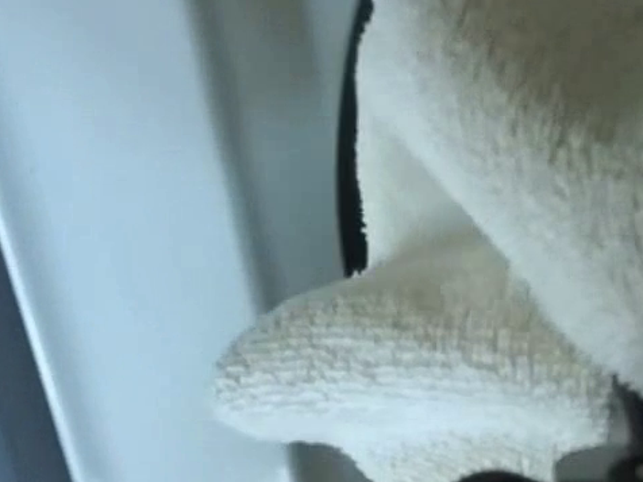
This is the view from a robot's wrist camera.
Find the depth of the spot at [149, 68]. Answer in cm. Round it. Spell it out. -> thirty-four centimetres
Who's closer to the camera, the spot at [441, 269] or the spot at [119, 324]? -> the spot at [441, 269]
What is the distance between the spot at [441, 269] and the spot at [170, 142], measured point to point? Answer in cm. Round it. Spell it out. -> twenty centimetres
